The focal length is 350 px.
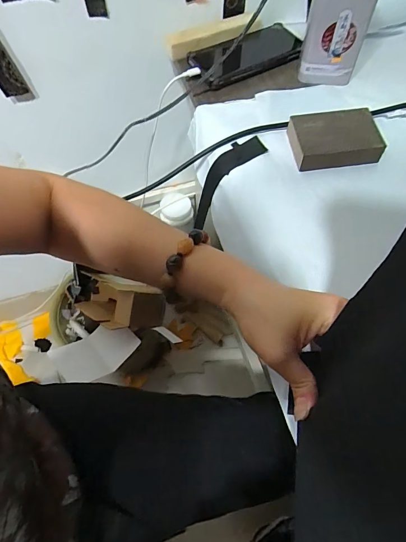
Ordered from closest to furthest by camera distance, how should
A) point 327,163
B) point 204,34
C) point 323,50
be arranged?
1. point 327,163
2. point 323,50
3. point 204,34

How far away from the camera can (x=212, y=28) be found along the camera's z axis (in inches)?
20.65

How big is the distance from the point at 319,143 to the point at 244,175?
0.303 ft

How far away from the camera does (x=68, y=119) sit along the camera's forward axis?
1.935 feet

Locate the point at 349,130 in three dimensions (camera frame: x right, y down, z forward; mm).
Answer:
(171, -165, 413)

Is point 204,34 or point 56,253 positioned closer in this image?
point 56,253

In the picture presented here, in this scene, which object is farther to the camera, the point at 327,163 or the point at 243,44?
the point at 243,44

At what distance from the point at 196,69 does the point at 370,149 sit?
259 millimetres

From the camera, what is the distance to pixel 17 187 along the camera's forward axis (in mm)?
300

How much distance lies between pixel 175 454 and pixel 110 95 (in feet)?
1.771

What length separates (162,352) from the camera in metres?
1.034

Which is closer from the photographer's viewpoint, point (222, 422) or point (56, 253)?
point (56, 253)

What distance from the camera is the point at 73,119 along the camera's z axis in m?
0.591

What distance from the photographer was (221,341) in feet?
3.420

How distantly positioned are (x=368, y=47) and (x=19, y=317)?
1041 millimetres

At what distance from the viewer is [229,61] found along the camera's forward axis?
558 millimetres

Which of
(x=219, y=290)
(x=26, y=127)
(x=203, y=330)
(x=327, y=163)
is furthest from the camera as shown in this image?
(x=203, y=330)

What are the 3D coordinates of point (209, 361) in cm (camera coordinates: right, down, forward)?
(1.9, 26.3, 102.9)

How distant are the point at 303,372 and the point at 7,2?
0.564 metres

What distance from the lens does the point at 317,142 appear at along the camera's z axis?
407 mm

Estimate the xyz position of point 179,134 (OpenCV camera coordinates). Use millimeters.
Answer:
(-46, -261, 677)

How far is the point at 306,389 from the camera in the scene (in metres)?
0.266

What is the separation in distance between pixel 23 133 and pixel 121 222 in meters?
0.411
